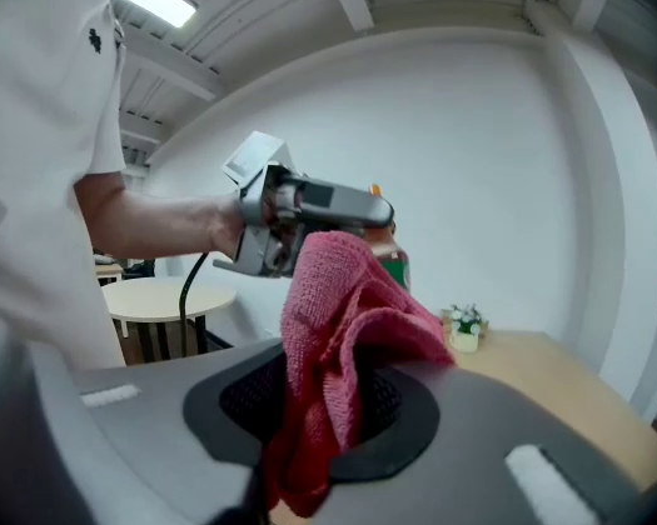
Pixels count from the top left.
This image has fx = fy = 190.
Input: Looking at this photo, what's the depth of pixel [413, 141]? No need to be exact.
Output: Approx. 0.89m.
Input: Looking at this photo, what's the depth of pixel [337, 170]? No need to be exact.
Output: Approx. 1.08m.
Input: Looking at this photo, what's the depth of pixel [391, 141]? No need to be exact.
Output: Approx. 0.94m.
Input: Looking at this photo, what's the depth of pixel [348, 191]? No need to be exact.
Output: Approx. 0.15m.
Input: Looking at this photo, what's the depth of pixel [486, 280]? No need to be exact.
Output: Approx. 0.82m.
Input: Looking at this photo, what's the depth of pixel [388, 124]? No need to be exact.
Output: Approx. 0.92m.
